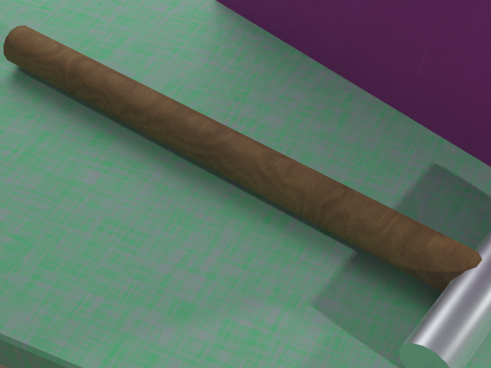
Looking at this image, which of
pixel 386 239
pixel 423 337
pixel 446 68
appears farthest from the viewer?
pixel 446 68

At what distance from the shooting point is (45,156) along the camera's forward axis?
500 millimetres

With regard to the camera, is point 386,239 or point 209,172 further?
point 209,172

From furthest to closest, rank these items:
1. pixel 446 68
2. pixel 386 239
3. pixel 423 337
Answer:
1. pixel 446 68
2. pixel 386 239
3. pixel 423 337

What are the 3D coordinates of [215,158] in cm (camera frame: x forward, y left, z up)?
(46.8, 1.6, 1.4)

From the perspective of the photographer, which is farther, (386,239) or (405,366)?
(386,239)

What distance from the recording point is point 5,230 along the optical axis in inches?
18.17

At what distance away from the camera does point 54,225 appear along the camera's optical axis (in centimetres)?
46.3

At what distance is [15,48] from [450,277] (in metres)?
0.297

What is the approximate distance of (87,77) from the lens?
0.511 metres

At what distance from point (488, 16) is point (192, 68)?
19.5cm

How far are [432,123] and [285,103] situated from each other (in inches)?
3.41

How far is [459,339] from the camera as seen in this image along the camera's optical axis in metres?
0.376

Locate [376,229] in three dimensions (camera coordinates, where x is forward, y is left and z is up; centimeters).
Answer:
(42.3, -6.3, -2.2)

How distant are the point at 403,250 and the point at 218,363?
10.2cm

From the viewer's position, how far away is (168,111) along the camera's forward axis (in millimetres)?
485

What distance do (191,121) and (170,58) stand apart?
9.5 cm

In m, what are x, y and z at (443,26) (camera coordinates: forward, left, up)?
(0.455, -0.102, 0.081)

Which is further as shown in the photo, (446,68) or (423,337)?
(446,68)

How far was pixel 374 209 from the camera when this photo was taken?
429 millimetres

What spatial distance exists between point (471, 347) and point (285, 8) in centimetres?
25.7

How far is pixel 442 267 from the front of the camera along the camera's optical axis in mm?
407

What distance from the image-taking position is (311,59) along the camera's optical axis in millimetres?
554
